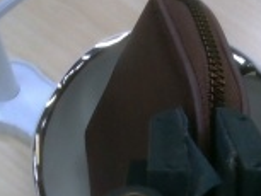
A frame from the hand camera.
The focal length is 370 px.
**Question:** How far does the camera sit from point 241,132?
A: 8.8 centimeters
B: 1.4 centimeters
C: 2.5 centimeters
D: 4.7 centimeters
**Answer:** A

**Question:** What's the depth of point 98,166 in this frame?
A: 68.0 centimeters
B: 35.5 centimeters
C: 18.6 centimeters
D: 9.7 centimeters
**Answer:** C

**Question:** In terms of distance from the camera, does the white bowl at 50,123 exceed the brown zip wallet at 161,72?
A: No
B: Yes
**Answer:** B

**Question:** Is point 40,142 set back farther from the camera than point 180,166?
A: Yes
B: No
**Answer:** A

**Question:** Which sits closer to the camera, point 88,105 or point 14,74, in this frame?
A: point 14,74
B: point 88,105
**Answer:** B

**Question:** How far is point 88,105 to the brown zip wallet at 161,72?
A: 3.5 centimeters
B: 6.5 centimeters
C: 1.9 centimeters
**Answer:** B

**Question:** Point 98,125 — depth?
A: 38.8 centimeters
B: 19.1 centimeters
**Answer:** B

